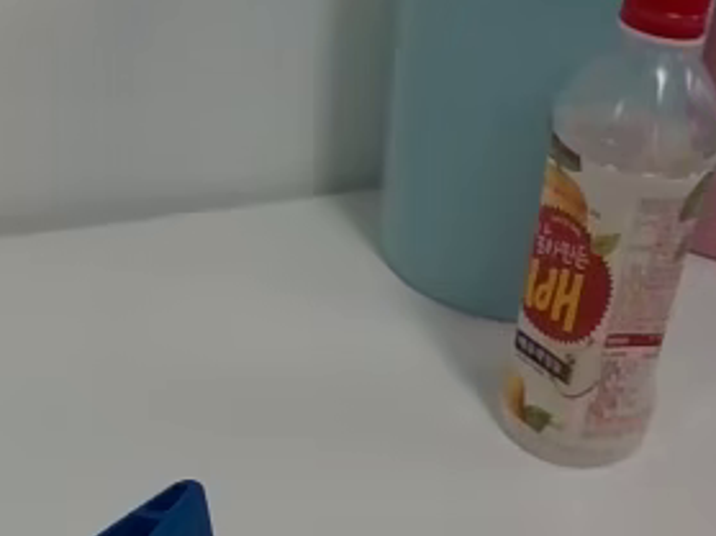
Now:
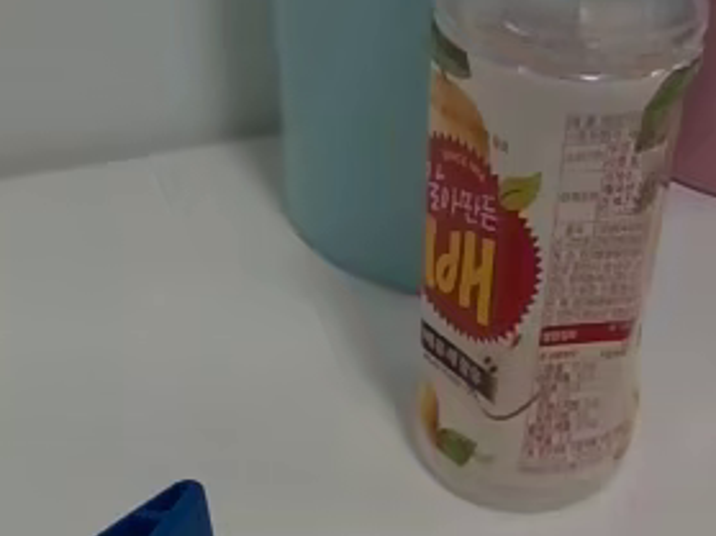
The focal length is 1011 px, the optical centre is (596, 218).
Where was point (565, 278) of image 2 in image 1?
[625, 301]
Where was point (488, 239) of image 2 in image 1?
[579, 274]
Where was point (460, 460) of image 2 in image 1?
[538, 427]
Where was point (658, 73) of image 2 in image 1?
[695, 175]
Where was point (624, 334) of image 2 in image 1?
[658, 343]
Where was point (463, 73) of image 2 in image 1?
[574, 167]
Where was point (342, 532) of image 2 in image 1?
[456, 473]
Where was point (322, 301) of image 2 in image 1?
[416, 319]
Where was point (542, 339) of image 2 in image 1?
[606, 343]
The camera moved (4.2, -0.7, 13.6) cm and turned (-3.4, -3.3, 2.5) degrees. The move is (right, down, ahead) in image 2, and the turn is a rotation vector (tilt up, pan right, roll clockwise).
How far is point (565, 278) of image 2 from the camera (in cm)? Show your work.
Same point in image 1: (625, 301)
Lens distortion: small
Corrected for the turn = (625, 301) rotated by (3.4, 3.3, -2.5) degrees = (686, 238)
Disparity in x = 686 - 565 = 121 px
Pixels from centre = 686 - 596 = 90 px
Depth = (focal length · move right - pixels from centre · move ahead) / disparity = (1011 · 4.2 - 90 · 13.6) / 121 = (4246.2 - 1224) / 121 = 3022.2 / 121 = 25.0 cm
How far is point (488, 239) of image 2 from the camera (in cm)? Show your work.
Same point in image 1: (579, 274)
Lens distortion: small
Corrected for the turn = (579, 274) rotated by (3.4, 3.3, -2.5) degrees = (638, 213)
Disparity in x = 638 - 488 = 150 px
Pixels from centre = 638 - 596 = 42 px
Depth = (focal length · move right - pixels from centre · move ahead) / disparity = (1011 · 4.2 - 42 · 13.6) / 150 = (4246.2 - 571.2) / 150 = 3675 / 150 = 24.5 cm
